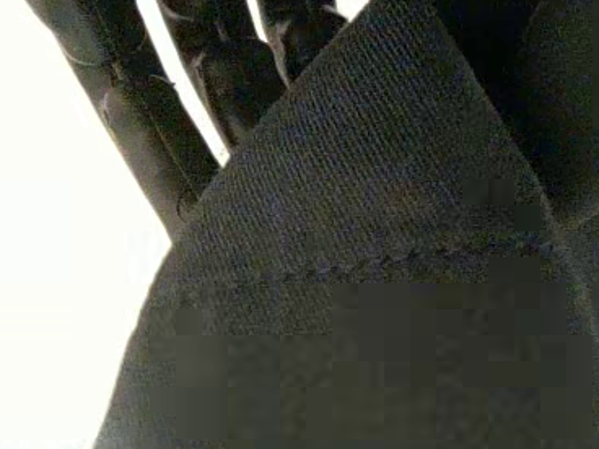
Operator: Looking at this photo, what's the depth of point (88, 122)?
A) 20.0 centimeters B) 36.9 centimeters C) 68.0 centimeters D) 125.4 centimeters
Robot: C) 68.0 centimeters
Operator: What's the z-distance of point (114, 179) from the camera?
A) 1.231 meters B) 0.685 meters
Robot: B) 0.685 meters
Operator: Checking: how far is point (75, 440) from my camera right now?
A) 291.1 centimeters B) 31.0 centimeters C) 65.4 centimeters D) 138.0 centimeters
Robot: C) 65.4 centimeters
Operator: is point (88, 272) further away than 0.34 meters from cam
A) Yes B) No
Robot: A) Yes
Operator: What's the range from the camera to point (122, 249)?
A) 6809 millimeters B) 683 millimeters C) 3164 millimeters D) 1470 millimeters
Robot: B) 683 millimeters
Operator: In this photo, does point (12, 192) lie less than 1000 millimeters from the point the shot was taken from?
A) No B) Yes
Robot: B) Yes
